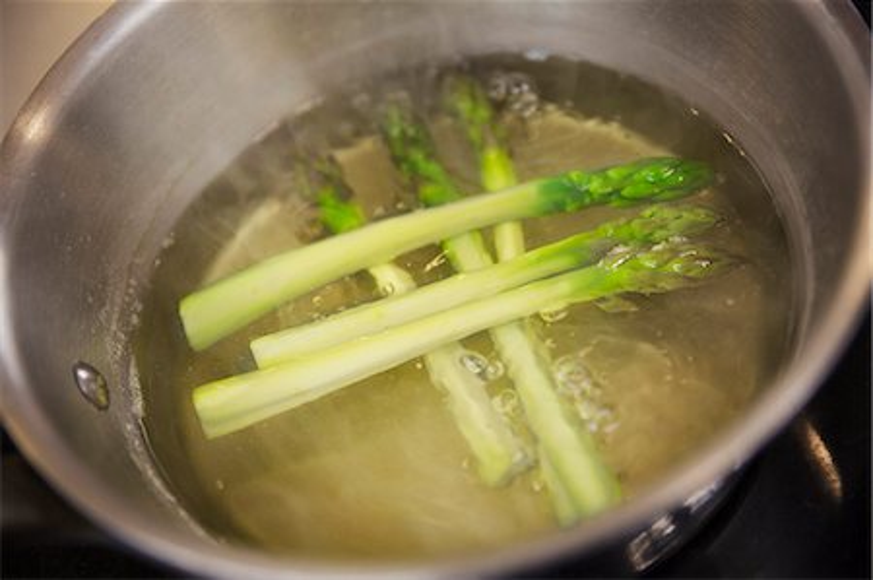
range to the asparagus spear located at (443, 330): 38.9 centimetres.
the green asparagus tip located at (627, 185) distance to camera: 41.8 centimetres.
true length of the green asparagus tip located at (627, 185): 4.8 centimetres.
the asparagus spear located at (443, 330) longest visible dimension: 14.7 centimetres.
